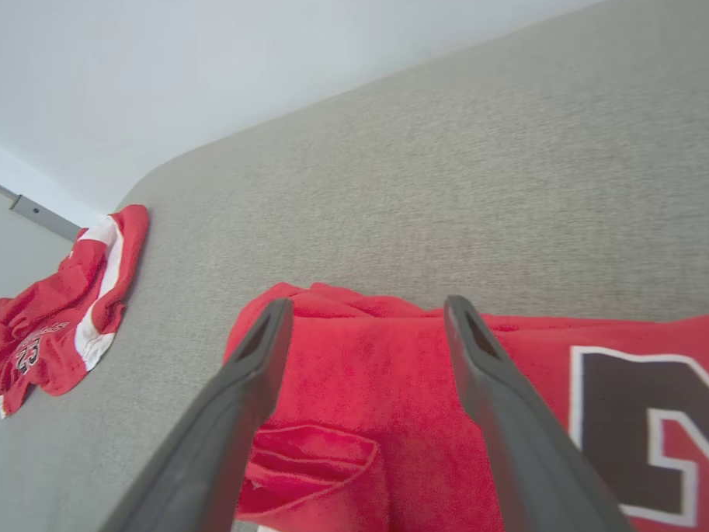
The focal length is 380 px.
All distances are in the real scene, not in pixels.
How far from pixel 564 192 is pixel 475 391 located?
0.469 ft

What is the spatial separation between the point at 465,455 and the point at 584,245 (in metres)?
0.107

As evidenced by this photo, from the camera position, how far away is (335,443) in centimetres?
13.9

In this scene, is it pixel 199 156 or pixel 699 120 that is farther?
pixel 199 156

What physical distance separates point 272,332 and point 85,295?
0.453m

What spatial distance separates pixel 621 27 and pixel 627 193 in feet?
0.446

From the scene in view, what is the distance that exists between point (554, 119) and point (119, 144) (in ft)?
2.808

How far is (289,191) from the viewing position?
316mm

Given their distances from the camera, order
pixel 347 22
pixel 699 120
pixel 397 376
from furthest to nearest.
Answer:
pixel 347 22 > pixel 699 120 > pixel 397 376

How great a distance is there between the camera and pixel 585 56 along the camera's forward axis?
22.9cm

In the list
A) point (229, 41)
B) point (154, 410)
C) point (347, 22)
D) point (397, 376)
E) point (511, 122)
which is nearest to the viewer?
point (397, 376)

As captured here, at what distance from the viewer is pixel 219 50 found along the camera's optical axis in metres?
0.567

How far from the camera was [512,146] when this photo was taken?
216 millimetres

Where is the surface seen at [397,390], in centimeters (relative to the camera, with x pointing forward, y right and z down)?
(13.5, 1.6, 4.5)

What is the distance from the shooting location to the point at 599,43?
0.229 meters

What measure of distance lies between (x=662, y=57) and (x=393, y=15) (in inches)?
13.40

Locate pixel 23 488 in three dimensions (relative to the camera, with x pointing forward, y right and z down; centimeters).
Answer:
(35.6, -31.7, 21.3)

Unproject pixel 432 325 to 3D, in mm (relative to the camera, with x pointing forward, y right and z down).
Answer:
(142, 30, 23)

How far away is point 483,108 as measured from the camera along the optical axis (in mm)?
250

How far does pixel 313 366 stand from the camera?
160mm

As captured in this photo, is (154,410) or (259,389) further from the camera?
(154,410)

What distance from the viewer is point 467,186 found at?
8.58 inches

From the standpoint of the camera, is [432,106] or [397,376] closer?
[397,376]
